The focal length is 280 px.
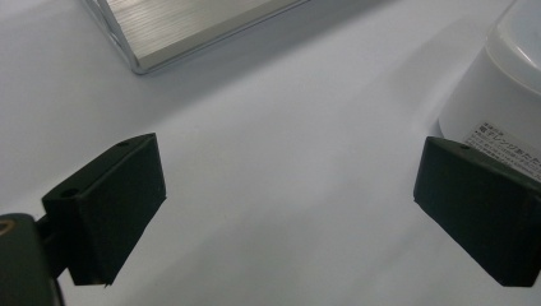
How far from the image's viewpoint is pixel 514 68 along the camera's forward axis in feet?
0.375

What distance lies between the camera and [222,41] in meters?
0.213

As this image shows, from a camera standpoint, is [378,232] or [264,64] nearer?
[378,232]

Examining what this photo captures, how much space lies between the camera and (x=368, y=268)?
0.123 meters

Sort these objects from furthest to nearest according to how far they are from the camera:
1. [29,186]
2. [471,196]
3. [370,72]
[370,72] → [29,186] → [471,196]

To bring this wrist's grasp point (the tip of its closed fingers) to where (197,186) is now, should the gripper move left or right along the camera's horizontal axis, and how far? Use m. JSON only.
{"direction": "left", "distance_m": 0.049}

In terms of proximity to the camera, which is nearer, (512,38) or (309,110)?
(512,38)

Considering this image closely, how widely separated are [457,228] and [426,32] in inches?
7.59

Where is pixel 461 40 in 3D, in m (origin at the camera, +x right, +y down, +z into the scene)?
(0.148, -0.088, 0.213)

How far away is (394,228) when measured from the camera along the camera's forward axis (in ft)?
0.436

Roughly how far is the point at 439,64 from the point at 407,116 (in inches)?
2.41

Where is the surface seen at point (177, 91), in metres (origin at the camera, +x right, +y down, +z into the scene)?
(-0.062, -0.042, 0.186)

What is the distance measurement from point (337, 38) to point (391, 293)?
0.178 meters

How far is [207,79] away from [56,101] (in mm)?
101

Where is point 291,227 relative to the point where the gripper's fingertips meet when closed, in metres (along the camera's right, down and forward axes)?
(0.000, 0.034, 0.023)

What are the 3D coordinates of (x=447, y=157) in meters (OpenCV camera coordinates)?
(0.054, 0.001, 0.084)

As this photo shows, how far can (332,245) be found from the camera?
12.9cm

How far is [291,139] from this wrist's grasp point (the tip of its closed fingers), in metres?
0.053

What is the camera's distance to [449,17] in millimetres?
229

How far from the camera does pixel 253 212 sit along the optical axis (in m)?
0.139

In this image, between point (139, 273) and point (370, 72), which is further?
point (370, 72)

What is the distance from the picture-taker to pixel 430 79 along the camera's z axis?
19.0 cm

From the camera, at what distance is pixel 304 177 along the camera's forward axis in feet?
0.489

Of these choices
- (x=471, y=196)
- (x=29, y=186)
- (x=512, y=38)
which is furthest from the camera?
(x=29, y=186)

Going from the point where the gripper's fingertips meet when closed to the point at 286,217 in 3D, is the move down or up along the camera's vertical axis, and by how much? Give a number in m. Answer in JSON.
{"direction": "down", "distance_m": 0.030}

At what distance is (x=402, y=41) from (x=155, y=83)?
18.7cm

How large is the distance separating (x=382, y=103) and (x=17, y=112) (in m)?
0.236
